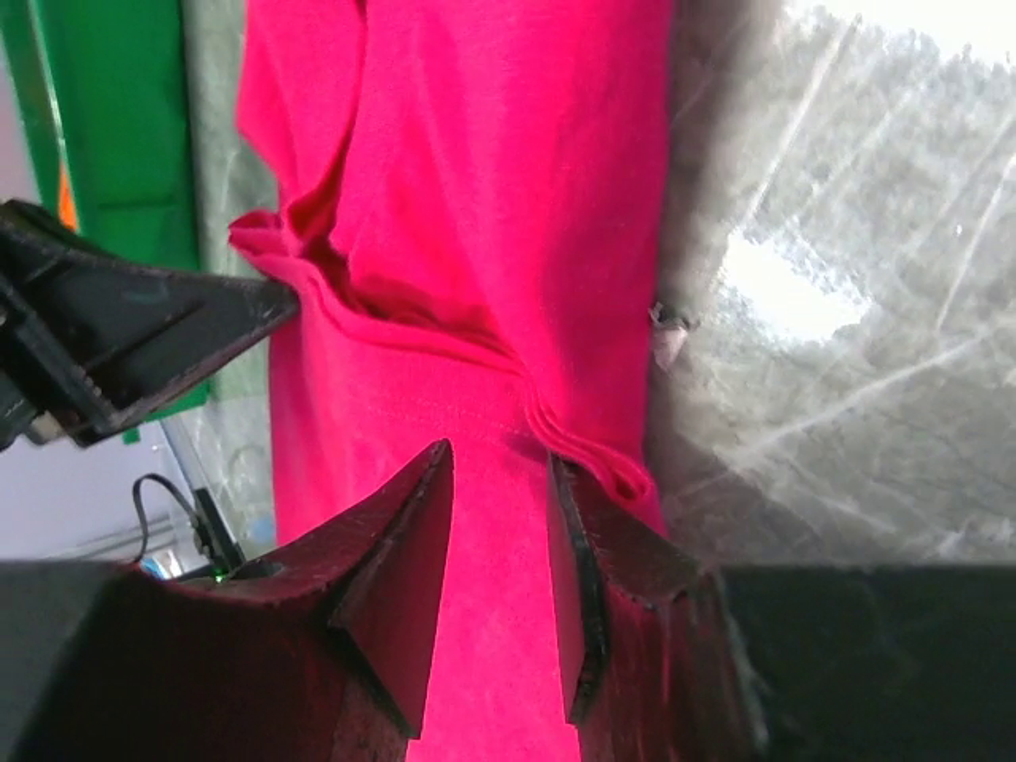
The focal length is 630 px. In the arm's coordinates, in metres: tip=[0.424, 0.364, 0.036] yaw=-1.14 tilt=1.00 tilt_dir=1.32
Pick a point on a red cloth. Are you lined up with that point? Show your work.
Red cloth: pixel (464, 151)
Going straight down, the gripper lands at: (518, 448)
Offset right in the picture ≈ 0.000 m
Offset up in the picture ≈ 0.068 m
Picture right, in the arm's axes = (cos(yaw), sin(yaw)) = (cos(-1.14), sin(-1.14)) = (0.418, -0.909)
Picture up, in the arm's axes = (-sin(yaw), cos(yaw)) = (0.909, 0.418)
Move = offset right × picture right + offset up × picture up = 0.000 × (0.418, -0.909) + 0.068 × (0.909, 0.418) = (0.062, 0.028) m
Goal = tip + move = (0.424, 0.364) + (0.062, 0.028) = (0.486, 0.392) m
Length of the move = √(0.062² + 0.028²) = 0.068 m
Lined up (within 0.02 m)? 0.068 ≥ 0.02, so no
